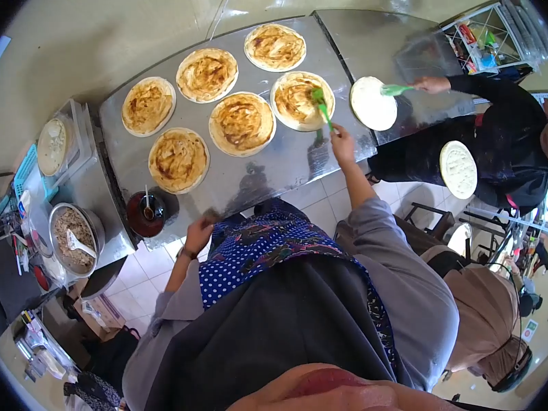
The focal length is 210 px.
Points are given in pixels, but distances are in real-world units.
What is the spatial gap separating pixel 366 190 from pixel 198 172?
473mm

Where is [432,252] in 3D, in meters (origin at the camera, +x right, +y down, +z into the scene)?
(0.658, 0.198, 0.677)

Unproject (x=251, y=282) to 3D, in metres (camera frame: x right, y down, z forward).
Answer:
(-0.024, 0.082, 0.211)

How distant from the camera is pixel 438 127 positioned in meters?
0.68

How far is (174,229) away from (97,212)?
0.30 m

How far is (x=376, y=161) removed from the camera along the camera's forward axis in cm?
143.0

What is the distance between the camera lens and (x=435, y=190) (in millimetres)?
1560

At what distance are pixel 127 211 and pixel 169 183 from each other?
185mm

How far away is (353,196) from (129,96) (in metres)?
0.77

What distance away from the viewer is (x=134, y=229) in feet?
1.90

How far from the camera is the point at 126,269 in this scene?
1.37 metres

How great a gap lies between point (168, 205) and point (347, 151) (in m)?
0.57

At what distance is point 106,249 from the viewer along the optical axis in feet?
1.80

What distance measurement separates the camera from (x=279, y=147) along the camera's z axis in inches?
67.34

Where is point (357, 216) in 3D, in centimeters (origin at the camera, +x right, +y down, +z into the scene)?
(18.4, 2.4, 44.1)

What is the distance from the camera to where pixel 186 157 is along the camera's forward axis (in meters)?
0.59

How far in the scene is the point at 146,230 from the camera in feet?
1.93

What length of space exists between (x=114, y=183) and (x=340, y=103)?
84.2 cm
